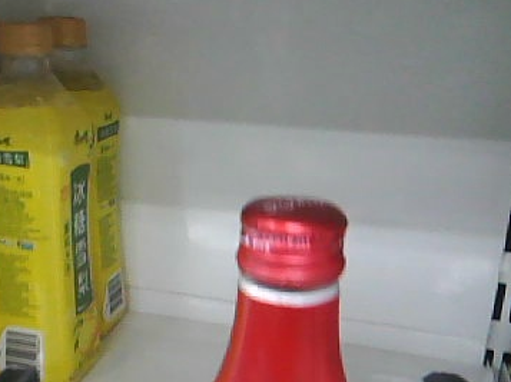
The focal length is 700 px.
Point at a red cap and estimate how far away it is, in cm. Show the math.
Pixel: (289, 249)
Edge pixels: (240, 239), (343, 246)
Span in the image = sqrt((343 - 240)^2 + (246 - 239)^2) = 103 px
Real span ≈ 2.6 cm
Distance from the camera = focal length * real span / span in the image = 700 * 2.6 / 103 = 17.7 cm
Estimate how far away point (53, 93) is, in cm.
40.0
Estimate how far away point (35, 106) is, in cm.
38.8
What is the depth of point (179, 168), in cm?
49.8
